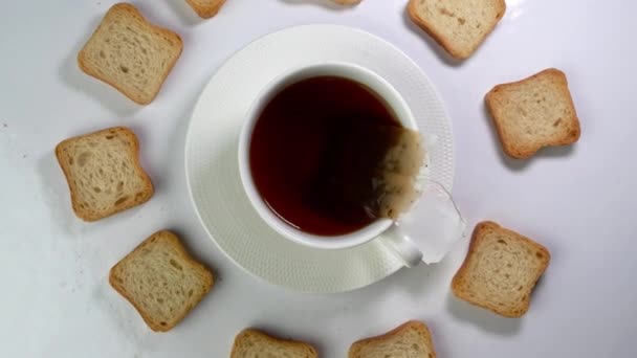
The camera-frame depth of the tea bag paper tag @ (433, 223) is 46.4 cm.
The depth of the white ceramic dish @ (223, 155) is 51.1 cm.
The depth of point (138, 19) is 55.1 cm.
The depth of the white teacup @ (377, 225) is 46.0 cm.
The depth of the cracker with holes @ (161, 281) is 55.1 cm.
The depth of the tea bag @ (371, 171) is 48.9 cm.
